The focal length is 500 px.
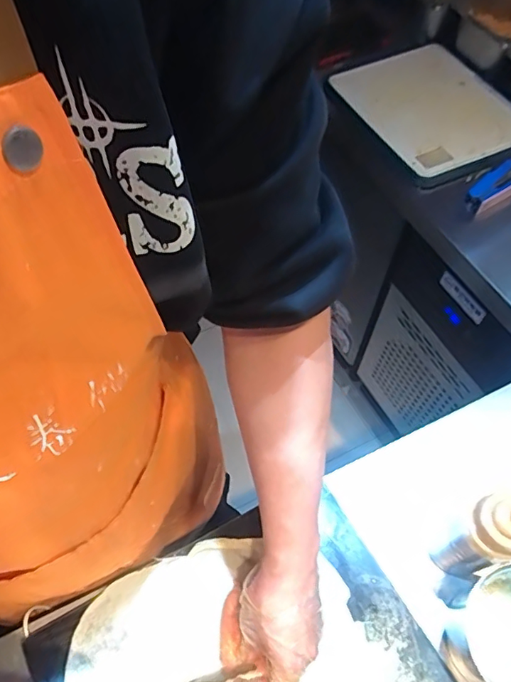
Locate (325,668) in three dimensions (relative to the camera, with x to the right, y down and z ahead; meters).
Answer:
(0.076, 0.356, 0.517)

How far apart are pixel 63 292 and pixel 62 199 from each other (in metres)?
0.04

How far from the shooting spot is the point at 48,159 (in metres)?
0.20

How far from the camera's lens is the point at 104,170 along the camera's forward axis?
21.4 centimetres

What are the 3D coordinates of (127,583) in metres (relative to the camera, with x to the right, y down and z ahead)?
(-0.149, 0.283, 0.555)

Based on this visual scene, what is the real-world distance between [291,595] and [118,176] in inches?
15.25

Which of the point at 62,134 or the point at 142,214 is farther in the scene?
the point at 142,214

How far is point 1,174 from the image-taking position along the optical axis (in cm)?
18.6

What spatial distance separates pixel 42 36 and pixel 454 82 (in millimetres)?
1069

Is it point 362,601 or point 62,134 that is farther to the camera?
point 362,601

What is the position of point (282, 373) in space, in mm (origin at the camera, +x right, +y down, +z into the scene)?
(21, 28, 404)

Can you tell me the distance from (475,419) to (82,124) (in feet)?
2.32

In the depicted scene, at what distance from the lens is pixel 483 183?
900 mm

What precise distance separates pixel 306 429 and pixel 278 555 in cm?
12.0

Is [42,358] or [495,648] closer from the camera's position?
[42,358]

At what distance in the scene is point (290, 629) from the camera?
0.44m

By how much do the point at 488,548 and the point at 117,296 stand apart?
0.44m

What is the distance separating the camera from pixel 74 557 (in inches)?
16.48

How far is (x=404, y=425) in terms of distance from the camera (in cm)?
127.5

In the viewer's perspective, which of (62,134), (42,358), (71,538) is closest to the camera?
(62,134)

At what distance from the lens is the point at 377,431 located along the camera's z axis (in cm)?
147.7

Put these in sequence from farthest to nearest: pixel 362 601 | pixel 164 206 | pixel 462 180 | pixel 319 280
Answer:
pixel 462 180 → pixel 362 601 → pixel 319 280 → pixel 164 206

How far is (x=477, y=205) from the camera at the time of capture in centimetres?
89.1
